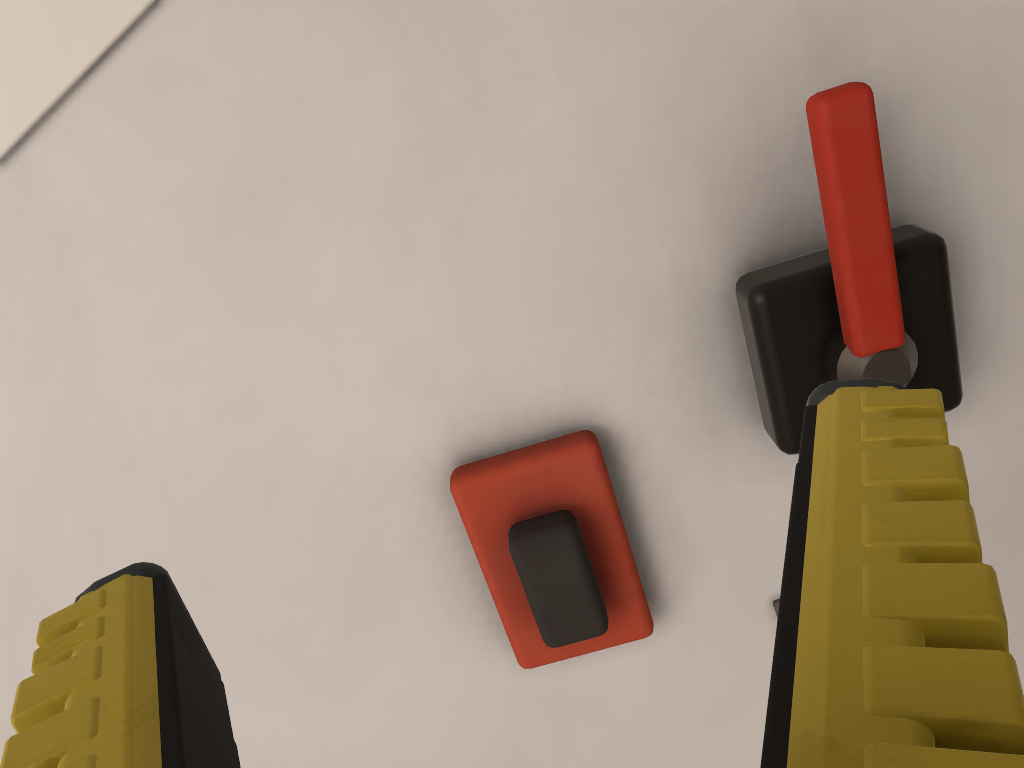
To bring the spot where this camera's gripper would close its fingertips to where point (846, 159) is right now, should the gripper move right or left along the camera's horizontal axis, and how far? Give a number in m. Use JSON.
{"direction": "right", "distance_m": 0.104}

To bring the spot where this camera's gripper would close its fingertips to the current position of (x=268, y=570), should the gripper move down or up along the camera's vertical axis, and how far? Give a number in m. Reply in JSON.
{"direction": "down", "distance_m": 0.053}

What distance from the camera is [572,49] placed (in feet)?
0.907

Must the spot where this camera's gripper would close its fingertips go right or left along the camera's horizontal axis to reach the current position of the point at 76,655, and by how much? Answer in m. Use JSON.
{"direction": "left", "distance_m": 0.058}

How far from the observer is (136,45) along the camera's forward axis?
27.2cm

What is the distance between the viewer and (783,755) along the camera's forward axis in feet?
0.237

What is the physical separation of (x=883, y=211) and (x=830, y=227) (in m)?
0.016

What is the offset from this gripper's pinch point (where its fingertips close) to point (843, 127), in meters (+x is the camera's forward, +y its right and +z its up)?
(0.103, 0.101, 0.104)

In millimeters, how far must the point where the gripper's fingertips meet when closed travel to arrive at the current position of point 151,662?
55

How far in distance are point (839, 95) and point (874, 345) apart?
8.1 centimetres

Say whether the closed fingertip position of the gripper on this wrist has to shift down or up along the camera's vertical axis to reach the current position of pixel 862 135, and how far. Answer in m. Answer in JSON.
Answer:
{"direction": "up", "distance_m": 0.102}

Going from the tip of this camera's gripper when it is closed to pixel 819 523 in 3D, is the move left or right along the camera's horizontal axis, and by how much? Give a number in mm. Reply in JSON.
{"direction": "right", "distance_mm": 40}

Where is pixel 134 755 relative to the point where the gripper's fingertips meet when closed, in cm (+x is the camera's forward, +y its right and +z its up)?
(-4.6, -4.1, -1.5)

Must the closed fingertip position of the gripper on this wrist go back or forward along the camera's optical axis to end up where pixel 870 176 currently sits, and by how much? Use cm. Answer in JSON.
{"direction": "forward", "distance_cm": 10.9}

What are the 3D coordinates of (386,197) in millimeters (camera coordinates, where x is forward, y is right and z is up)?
(293, -45, 67)

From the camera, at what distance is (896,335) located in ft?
0.883

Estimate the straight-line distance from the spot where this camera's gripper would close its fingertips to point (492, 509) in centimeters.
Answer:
18.6

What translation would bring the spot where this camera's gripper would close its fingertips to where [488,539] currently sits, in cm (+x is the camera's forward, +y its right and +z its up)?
(19.0, -0.7, -3.5)

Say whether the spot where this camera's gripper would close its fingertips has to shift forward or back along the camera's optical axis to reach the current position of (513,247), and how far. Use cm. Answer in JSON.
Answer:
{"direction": "forward", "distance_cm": 16.2}
